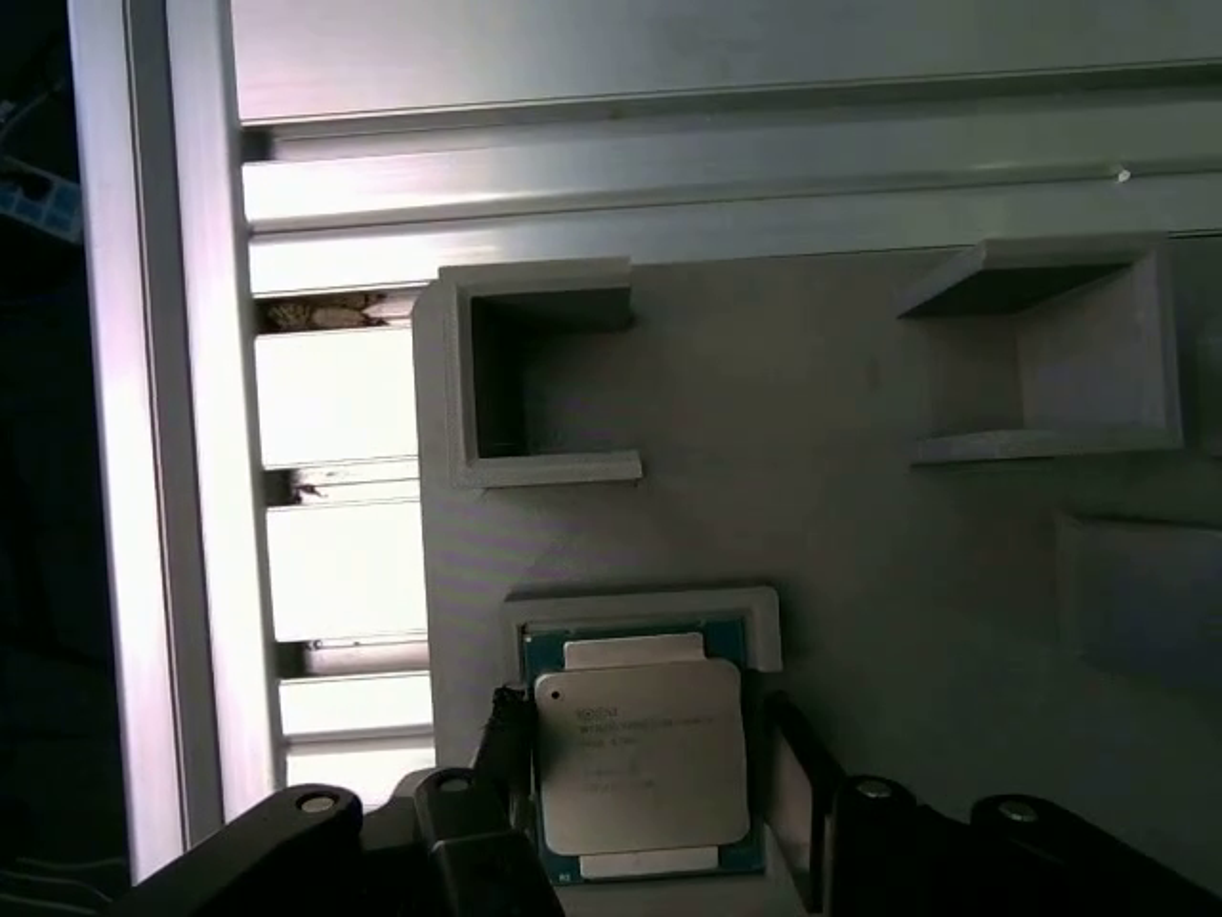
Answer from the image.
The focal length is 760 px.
**Any idea how wide the grey holder block at x=1051, y=333 is?**
46 millimeters

**I'd like the distance from the camera to the grey holder block at x=1051, y=333.**
The grey holder block at x=1051, y=333 sits about 153 millimeters away.

